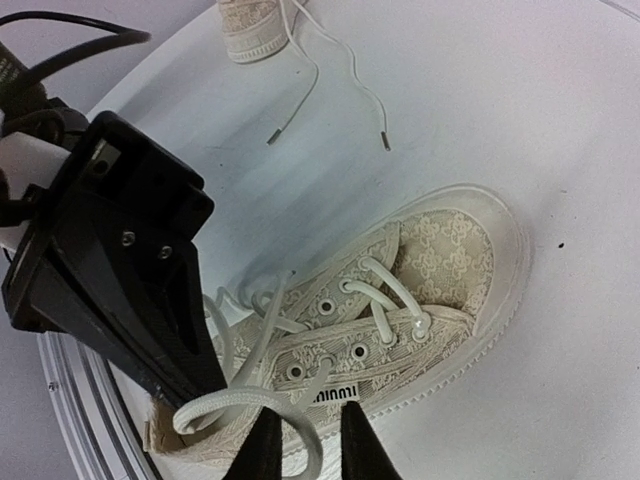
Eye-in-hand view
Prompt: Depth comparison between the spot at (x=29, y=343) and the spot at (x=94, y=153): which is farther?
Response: The spot at (x=29, y=343)

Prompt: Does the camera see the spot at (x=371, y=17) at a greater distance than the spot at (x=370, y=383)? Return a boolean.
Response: True

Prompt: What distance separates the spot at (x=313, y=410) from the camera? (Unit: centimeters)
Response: 15.3 centimeters

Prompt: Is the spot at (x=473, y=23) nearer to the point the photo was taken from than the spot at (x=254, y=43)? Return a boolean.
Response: True

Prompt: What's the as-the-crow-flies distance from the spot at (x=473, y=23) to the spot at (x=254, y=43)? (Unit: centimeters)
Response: 24.6 centimeters

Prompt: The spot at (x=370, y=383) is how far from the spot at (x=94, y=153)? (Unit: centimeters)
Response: 15.9 centimeters

